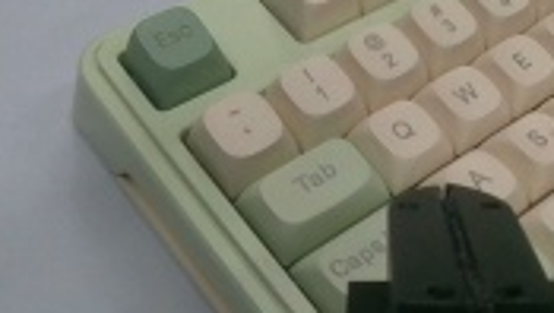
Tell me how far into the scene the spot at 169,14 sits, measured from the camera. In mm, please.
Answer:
159
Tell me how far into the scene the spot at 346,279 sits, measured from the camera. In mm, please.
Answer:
126
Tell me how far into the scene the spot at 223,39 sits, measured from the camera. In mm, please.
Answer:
169
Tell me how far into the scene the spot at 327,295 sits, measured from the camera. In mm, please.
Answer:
127
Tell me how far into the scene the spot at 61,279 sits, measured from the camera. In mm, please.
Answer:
164
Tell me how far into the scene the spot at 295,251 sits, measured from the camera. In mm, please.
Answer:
135
